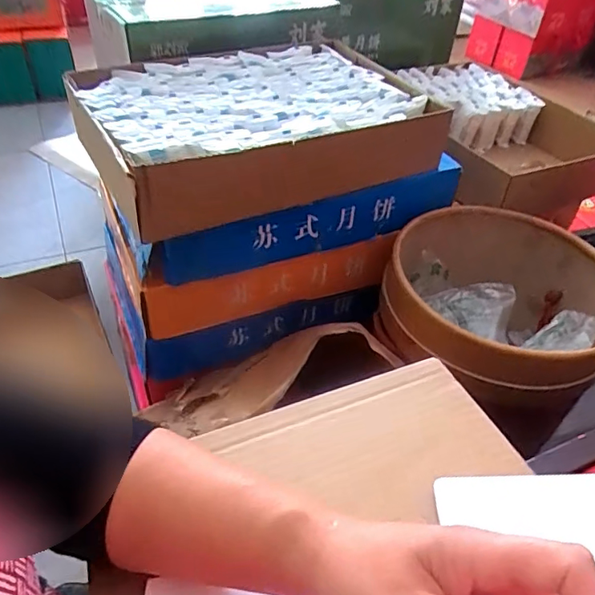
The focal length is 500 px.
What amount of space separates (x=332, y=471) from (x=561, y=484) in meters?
0.153

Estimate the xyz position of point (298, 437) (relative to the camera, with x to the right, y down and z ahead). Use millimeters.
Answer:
(1, 106, 378)

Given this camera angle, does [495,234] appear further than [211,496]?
Yes

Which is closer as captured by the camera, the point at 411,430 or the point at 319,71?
the point at 411,430

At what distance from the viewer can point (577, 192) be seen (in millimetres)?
904

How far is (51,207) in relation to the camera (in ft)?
5.031

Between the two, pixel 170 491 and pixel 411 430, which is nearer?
pixel 170 491

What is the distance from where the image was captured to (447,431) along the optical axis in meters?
0.377

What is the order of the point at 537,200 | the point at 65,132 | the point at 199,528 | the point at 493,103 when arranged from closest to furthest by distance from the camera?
1. the point at 199,528
2. the point at 537,200
3. the point at 493,103
4. the point at 65,132

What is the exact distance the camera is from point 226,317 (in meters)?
0.737

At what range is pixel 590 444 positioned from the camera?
40.6 cm

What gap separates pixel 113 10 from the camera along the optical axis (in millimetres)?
774

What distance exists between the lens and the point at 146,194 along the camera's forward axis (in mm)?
530

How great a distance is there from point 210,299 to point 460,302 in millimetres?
382

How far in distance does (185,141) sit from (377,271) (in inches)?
15.10

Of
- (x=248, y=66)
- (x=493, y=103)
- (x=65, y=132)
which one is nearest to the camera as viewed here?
(x=248, y=66)

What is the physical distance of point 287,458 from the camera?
0.365m

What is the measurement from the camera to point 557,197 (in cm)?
89.2

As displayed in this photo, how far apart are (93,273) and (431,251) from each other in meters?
0.925

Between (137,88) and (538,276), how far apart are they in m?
0.670

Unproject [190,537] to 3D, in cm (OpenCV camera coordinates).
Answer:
(-5.5, 12.2, 25.5)

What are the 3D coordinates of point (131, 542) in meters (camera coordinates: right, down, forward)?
(-0.088, 0.130, 0.265)

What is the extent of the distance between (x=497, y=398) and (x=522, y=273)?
11.70 inches
